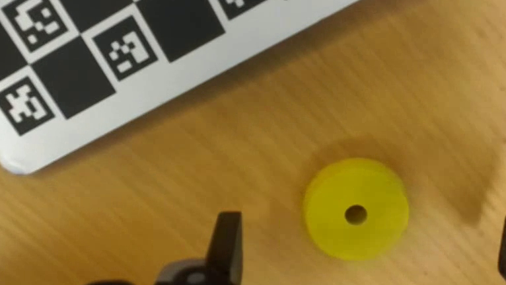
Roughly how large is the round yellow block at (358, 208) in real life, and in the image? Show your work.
Real span ~ 3.5 cm
Edges: (303, 208), (408, 208)
Span in the image = 408 - 303 = 105 px
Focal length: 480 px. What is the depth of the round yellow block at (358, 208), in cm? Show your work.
Distance = focal length * real span / span in the image = 480 * 3.5 / 105 = 16.0 cm
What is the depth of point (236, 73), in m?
0.160
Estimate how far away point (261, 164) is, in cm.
16.9
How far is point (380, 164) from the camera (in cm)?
16.4
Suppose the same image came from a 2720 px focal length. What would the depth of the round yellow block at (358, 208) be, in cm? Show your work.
Distance = focal length * real span / span in the image = 2720 * 3.5 / 105 = 90.7 cm
